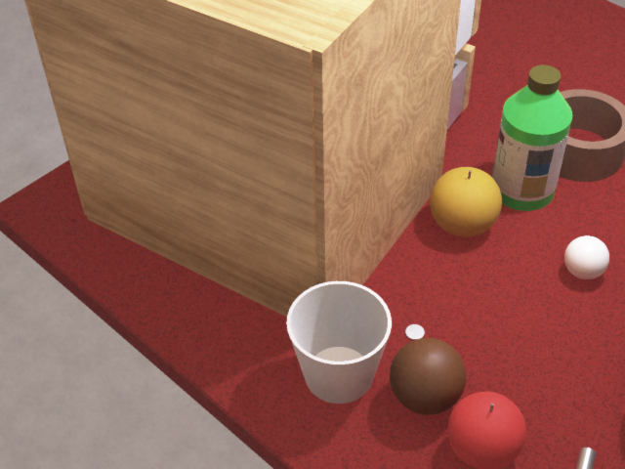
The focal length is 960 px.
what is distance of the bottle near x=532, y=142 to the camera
0.953 m.
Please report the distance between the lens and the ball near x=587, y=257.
0.927 m.
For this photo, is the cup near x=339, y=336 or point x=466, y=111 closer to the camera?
The cup near x=339, y=336.
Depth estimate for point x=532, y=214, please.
1.019 m.
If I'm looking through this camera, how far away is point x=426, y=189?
1.018 m.
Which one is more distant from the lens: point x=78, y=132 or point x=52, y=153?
Point x=52, y=153.
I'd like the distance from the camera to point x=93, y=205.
1.001 m.
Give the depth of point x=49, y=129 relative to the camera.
2.513 m.
